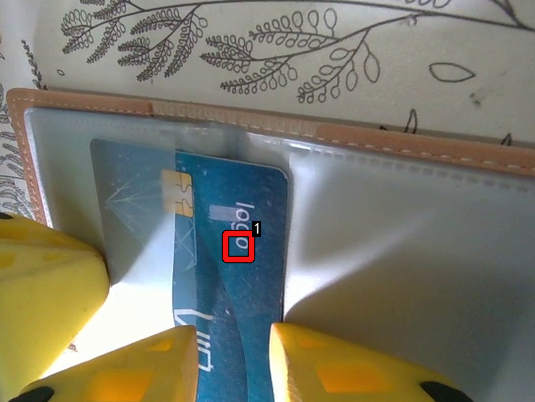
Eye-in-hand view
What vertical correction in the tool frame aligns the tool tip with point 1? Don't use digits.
Up two centimetres.
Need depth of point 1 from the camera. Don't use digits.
Nine centimetres.
